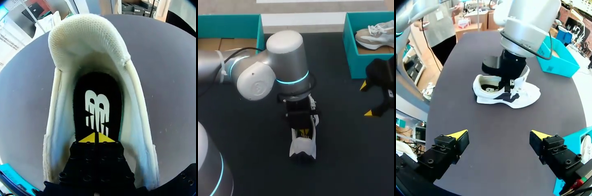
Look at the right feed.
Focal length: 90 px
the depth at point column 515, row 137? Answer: 310 millimetres
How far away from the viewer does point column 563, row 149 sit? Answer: 49 millimetres
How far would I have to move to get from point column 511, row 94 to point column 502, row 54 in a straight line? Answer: 151 millimetres
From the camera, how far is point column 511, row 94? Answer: 313 millimetres
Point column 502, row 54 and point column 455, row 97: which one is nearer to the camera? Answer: point column 502, row 54
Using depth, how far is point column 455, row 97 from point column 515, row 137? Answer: 320 millimetres
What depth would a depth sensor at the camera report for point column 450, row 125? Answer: 324 millimetres
